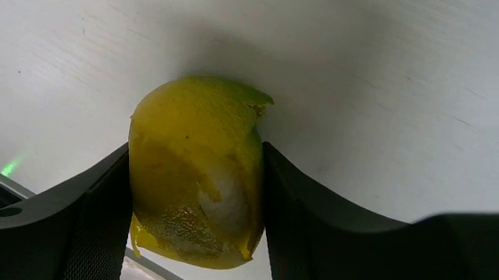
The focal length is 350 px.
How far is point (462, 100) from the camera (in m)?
0.110
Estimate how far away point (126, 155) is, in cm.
12.5
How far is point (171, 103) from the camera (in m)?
0.118
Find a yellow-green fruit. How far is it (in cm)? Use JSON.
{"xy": [197, 155], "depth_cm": 11.0}
